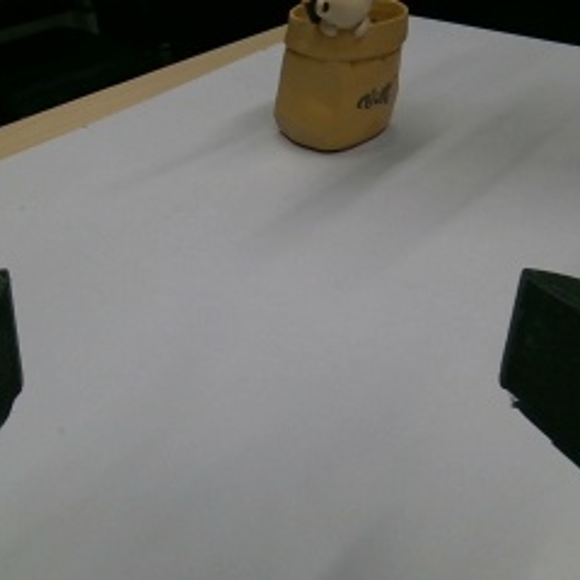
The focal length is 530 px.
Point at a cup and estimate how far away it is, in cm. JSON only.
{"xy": [341, 85], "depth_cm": 32.1}
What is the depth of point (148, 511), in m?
0.177
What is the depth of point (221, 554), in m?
0.165
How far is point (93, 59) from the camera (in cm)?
115.3
